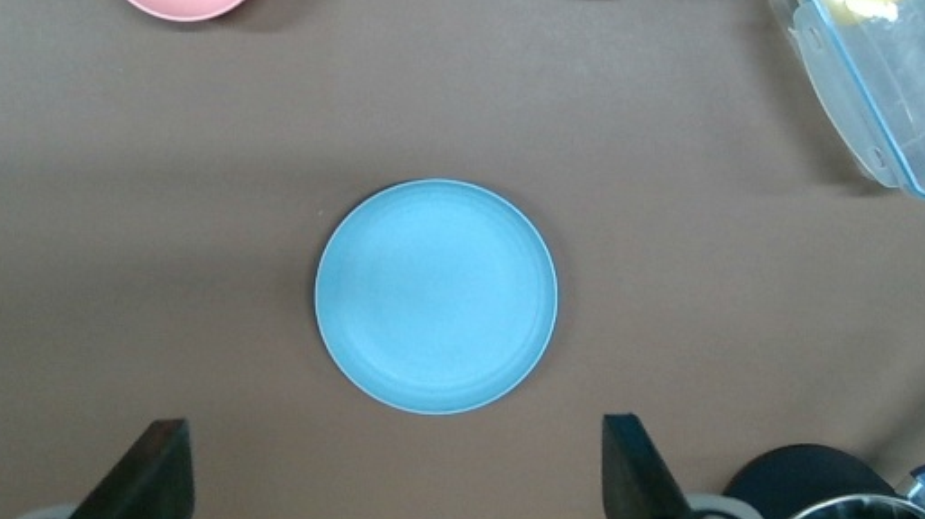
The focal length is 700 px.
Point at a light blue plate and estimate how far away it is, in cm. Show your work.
Pixel: (435, 294)
Edge pixels: (316, 297), (556, 297)
Apparent size = 556 − 316 = 240 px
True size ≈ 19.9 cm
Depth = focal length × true size / apparent size = 700 × 19.9 / 240 = 58.0 cm
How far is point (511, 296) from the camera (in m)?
0.59
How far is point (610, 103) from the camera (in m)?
0.57
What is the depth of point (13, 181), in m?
0.58
